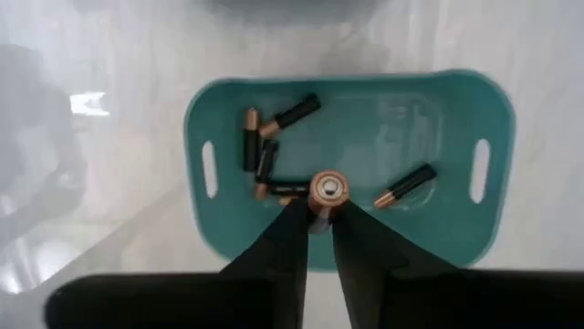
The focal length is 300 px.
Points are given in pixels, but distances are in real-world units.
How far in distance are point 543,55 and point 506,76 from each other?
0.021m

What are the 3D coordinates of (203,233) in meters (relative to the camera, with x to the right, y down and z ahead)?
(-0.051, 0.039, 0.172)

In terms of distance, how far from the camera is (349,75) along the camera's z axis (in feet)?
0.599

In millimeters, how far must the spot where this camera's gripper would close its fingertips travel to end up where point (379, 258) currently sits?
45

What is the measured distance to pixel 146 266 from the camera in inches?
10.54

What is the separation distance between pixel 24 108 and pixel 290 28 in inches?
8.82

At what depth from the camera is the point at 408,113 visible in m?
0.191

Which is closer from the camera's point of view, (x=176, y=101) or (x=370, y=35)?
(x=370, y=35)

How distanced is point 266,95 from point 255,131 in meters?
0.025

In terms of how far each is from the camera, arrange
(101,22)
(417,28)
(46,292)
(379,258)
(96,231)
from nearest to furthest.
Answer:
(379,258), (417,28), (101,22), (96,231), (46,292)

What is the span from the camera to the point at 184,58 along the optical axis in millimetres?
206

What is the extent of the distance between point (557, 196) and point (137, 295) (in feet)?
0.825

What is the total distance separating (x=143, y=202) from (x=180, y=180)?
1.63 inches

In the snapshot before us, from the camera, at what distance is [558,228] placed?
20.1 centimetres

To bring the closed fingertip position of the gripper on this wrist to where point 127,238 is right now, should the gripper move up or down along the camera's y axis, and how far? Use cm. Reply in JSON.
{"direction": "down", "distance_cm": 4.6}

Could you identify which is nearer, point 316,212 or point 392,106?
point 316,212

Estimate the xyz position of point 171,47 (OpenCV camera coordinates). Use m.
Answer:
(-0.083, -0.082, 0.205)

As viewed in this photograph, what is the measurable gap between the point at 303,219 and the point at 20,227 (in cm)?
32.5

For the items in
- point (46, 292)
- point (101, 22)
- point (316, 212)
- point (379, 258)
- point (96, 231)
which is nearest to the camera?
point (379, 258)

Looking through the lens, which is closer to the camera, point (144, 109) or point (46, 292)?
point (144, 109)

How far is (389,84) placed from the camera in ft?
0.613

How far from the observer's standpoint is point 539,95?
0.179 metres

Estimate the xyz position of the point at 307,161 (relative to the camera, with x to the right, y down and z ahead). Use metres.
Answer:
(0.011, -0.003, 0.211)

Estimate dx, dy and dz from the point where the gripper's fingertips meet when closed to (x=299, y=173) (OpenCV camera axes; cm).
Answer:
(-0.4, -1.4, 10.5)

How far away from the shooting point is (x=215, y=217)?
185mm

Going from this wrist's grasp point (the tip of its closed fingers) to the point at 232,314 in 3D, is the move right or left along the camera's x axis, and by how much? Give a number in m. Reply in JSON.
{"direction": "left", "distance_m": 0.018}

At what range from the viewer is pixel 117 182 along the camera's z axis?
0.246 meters
